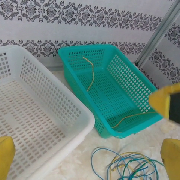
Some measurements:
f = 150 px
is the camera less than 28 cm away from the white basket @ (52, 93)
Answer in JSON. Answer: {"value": false}
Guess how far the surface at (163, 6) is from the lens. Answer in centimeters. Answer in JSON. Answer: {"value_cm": 61.6}
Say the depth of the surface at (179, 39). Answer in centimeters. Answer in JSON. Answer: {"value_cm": 64.6}
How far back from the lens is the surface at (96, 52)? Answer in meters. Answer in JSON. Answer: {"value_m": 0.593}
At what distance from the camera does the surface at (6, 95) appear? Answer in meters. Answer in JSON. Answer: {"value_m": 0.432}
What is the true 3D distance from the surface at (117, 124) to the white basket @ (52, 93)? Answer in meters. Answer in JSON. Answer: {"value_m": 0.235}
